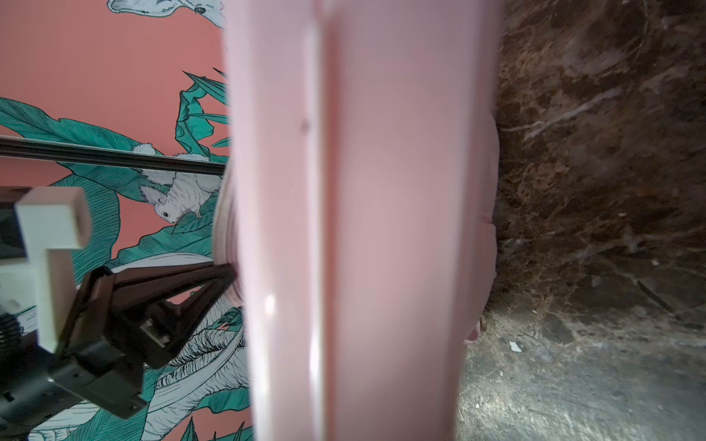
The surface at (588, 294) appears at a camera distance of 145 millimetres.
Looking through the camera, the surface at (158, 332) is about 191 millimetres away.
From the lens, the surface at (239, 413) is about 767 millimetres away.
